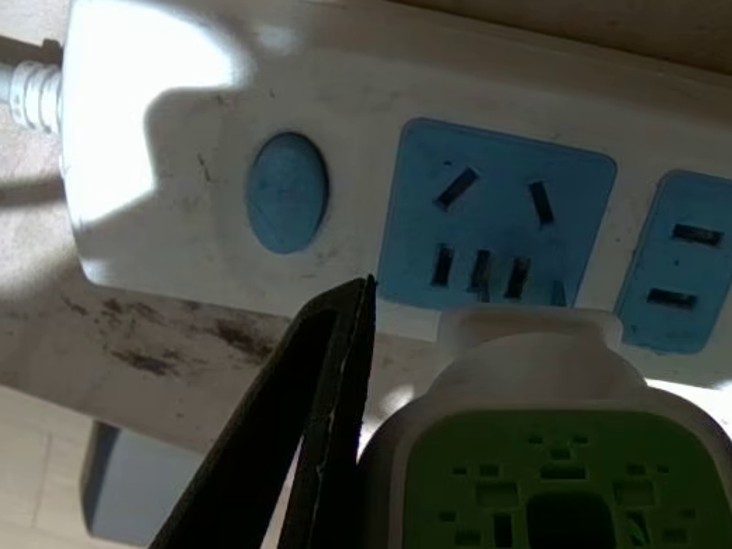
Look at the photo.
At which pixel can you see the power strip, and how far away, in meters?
(501, 168), 0.147 m
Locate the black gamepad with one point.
Not in the image
